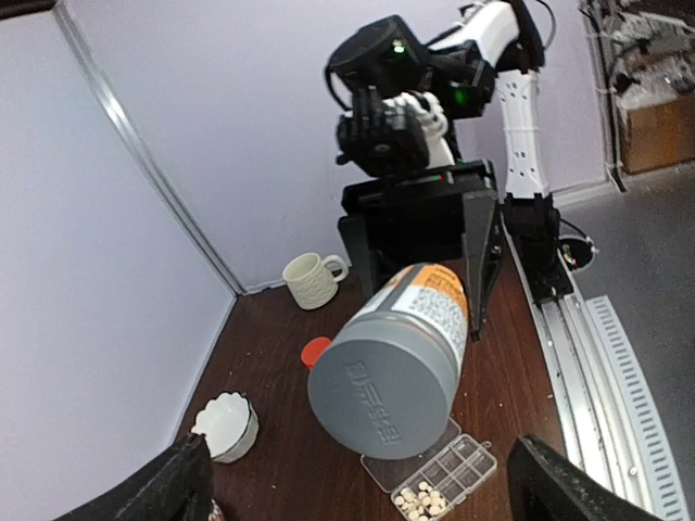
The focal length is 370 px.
Aiming the tool tip at the pill box seen at <457, 464> without moving forward requires 12.1 cm to the right and 29.6 cm down.
Ignoring sideways offset, the pill box seen at <457, 464> is ahead of the fingertips along the tool axis by 20.5 cm.
